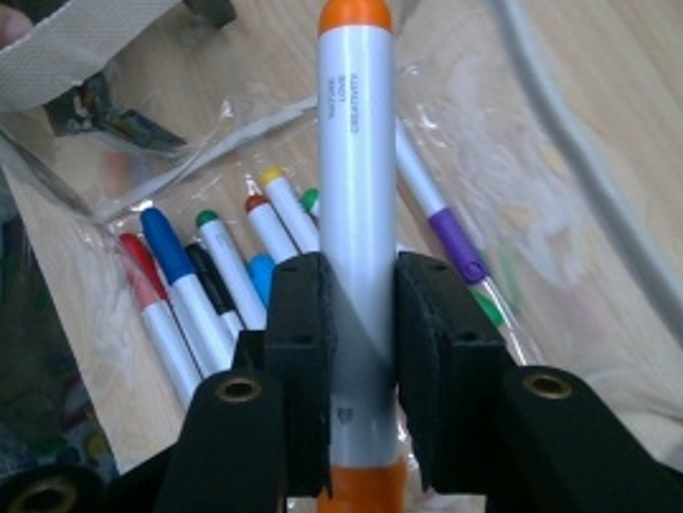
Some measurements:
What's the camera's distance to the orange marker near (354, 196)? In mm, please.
108 mm

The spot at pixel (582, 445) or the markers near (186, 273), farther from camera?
the markers near (186, 273)

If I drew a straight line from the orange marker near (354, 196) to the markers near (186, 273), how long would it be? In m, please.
0.22 m

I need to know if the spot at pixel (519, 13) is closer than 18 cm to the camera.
no

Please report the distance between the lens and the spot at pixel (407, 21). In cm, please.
37 cm

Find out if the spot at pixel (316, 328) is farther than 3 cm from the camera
yes

